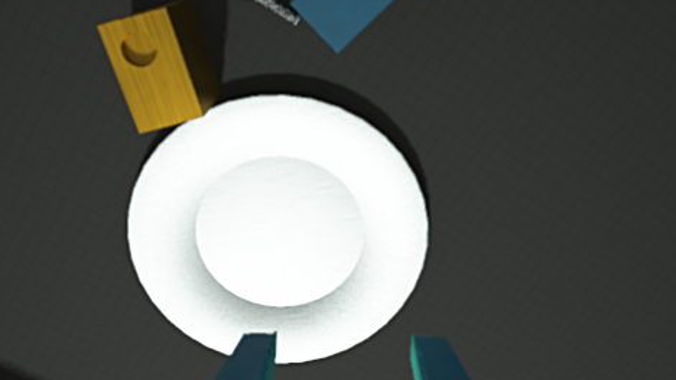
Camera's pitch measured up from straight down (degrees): 23
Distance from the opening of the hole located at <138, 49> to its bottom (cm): 0.7
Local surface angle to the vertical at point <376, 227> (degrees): 72
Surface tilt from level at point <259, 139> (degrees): 15
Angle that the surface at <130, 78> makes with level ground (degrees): 0
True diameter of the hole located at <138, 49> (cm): 2.3
